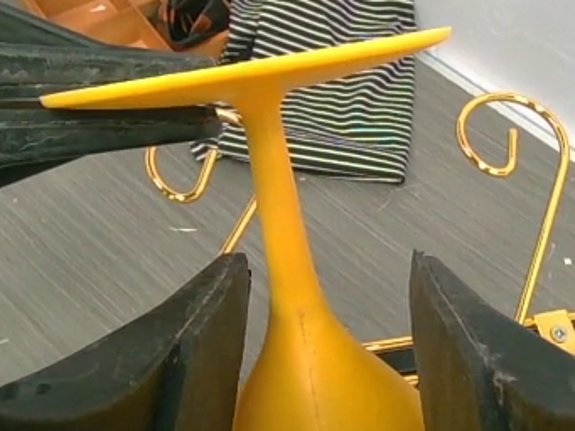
Need depth of the point at <270, 209> from the camera.
a. 9 in
b. 5 in
-> b
What distance is there between the point at <270, 209> and the point at <304, 170>?
a. 15 in
b. 10 in
c. 20 in
-> c
nearer the camera? the point at <353, 132> or the point at <98, 71>
a. the point at <353, 132>
b. the point at <98, 71>
-> b
Along the viewing direction, how far away is the point at <304, 170>?
a. 25 in
b. 35 in
-> a
How far is the point at <462, 86> to the point at <353, 132>?
a. 6 in
b. 4 in
c. 3 in
-> a
Work out whether the point at <46, 256> or the point at <462, 86> is the more distant one.
a. the point at <46, 256>
b. the point at <462, 86>
-> b
Tell me the distance from the viewpoint to the point at <316, 98>.
a. 27 in
b. 51 in
-> a
